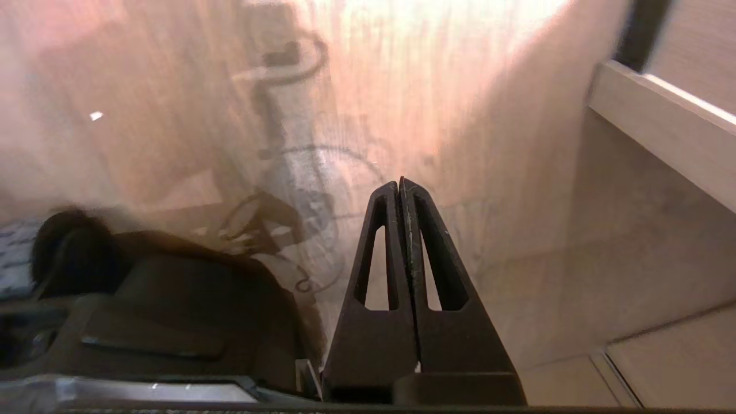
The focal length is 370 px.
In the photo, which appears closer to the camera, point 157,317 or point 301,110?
point 157,317

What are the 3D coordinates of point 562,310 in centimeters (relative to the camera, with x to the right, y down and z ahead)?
(41.6, 22.9, 78.7)

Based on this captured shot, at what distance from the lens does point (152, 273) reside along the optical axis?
441mm

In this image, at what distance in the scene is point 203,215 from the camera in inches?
19.80

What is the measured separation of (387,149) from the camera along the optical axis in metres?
0.488

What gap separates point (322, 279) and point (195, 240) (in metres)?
0.209

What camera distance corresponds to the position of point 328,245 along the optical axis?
1.901ft

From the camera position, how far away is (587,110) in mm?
498

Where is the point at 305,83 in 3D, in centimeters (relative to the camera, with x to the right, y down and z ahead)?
(-7.0, -13.4, 41.4)

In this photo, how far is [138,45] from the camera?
0.363m

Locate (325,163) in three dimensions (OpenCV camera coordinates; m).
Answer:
(-0.055, -0.053, 0.485)

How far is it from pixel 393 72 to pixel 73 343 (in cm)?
39.7

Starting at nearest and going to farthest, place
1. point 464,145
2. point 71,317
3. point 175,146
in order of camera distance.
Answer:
point 71,317
point 175,146
point 464,145

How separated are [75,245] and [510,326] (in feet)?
2.533

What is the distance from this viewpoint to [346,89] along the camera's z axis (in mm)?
428

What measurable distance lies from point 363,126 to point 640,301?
2.452 ft

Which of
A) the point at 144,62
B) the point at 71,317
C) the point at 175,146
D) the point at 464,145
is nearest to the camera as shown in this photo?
the point at 71,317

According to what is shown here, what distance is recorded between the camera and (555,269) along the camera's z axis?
2.322 ft

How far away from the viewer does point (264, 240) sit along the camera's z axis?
21.66 inches

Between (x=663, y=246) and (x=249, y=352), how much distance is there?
2.525 feet

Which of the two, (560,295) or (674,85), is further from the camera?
(560,295)

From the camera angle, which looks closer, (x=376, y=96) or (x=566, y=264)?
(x=376, y=96)

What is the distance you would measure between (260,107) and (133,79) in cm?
12.8
